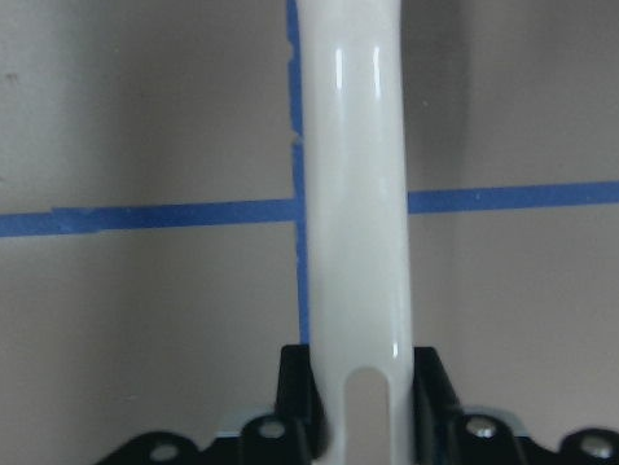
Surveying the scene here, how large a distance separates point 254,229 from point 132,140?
5.9 cm

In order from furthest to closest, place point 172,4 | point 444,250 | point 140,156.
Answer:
point 444,250 → point 140,156 → point 172,4

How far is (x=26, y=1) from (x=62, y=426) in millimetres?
187

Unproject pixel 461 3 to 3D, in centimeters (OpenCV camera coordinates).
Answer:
(5.6, -8.4, 22.2)

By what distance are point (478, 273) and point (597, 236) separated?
53 millimetres

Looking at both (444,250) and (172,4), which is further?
(444,250)

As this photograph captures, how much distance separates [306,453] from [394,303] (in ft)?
0.148

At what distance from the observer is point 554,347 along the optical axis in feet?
0.919

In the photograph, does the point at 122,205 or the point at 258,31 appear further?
the point at 122,205

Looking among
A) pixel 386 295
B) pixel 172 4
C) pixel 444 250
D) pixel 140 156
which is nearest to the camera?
pixel 386 295

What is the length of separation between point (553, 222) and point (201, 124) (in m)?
0.152

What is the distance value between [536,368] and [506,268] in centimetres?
5.6

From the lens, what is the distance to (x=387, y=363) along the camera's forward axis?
0.459 ft

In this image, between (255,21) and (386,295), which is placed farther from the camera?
(255,21)

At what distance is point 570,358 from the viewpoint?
28.2cm

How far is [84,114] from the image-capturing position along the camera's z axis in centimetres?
23.1

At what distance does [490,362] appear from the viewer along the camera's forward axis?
281mm

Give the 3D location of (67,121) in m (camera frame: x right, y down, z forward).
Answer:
(-0.092, -0.042, 0.232)

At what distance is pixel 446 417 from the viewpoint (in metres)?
0.121

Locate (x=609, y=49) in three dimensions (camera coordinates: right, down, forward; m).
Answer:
(0.115, -0.070, 0.231)

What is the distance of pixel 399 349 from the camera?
5.56 inches

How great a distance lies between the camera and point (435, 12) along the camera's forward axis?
0.223 m

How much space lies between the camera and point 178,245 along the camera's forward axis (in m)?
0.253
